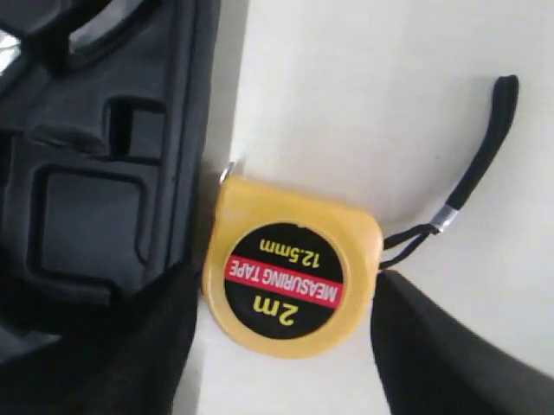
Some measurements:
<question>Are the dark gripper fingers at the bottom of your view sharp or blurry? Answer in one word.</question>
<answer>Blurry</answer>
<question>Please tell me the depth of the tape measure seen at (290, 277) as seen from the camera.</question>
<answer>140 mm.</answer>
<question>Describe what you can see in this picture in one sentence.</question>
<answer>A yellow measuring tape with a black wrist strap lies on a pale surface beside a black moulded plastic case, with two dark gripper fingers at the bottom of the view.</answer>
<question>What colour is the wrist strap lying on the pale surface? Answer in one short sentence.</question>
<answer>The wrist strap is black.</answer>
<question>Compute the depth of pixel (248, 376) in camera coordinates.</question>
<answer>166 mm.</answer>
